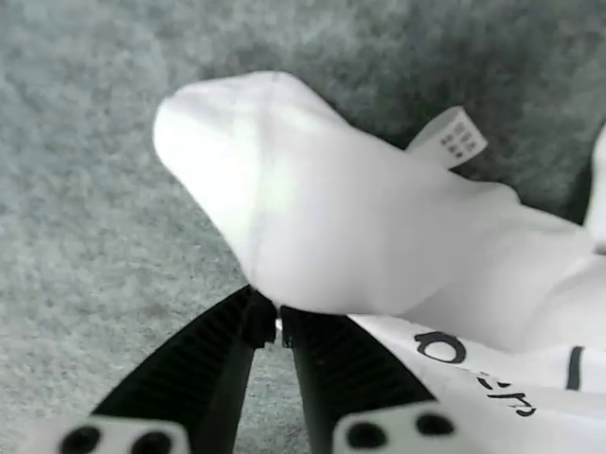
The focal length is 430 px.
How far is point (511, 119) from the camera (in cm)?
9.8
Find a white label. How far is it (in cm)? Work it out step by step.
Location: (451, 139)
Edge pixels: (429, 123), (460, 164)
Span in pixels = sqrt((460 - 429)^2 + (164 - 123)^2) = 51 px
Actual span ≈ 1.2 cm
Depth = focal length * actual span / span in pixels = 430 * 1.2 / 51 = 10.1 cm
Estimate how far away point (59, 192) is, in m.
0.12
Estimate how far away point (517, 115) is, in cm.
9.8
